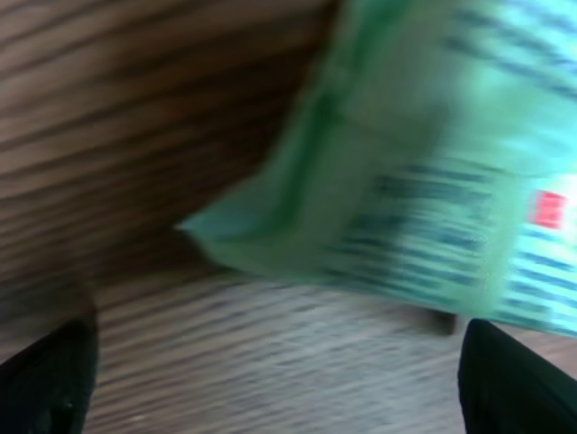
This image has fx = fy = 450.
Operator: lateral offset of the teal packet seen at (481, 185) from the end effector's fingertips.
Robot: Right 0.042 m
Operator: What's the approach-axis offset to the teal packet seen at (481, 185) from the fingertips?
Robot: 0.008 m
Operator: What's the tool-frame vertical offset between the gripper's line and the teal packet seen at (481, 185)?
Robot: Up 0.034 m
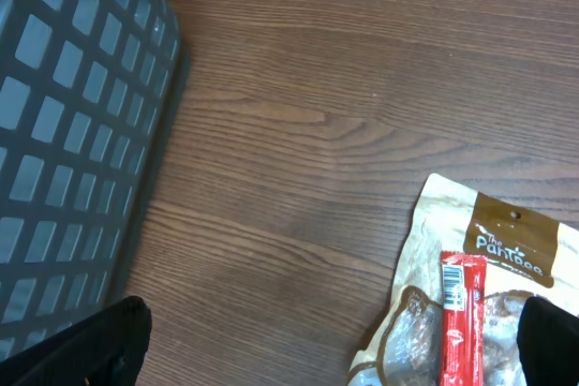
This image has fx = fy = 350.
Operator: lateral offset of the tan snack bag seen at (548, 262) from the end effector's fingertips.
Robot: Right 0.171 m
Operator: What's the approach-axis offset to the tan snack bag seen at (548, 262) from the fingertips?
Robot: 0.149 m
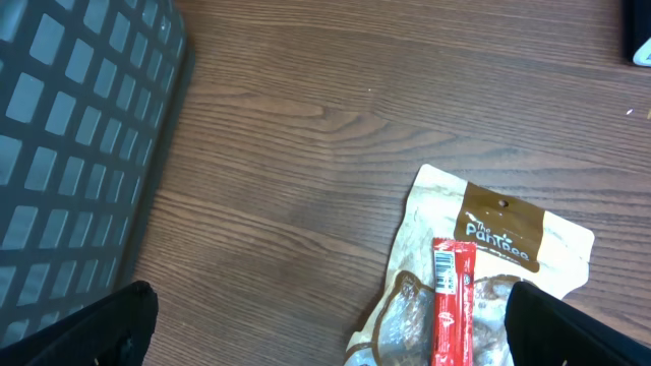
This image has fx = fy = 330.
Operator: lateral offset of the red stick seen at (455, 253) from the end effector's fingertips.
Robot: Right 0.101 m
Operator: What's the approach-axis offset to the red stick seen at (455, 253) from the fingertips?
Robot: 0.140 m
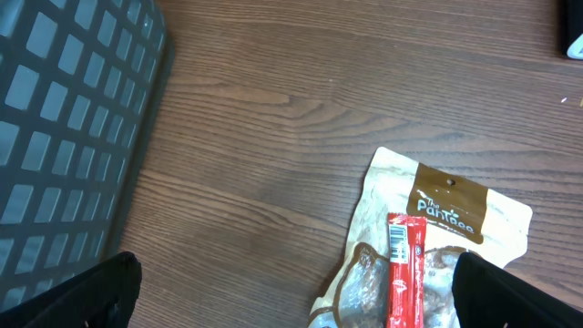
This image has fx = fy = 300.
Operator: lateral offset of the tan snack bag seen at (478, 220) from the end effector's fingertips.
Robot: Right 0.171 m
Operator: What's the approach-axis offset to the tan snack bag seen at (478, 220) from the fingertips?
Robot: 0.151 m
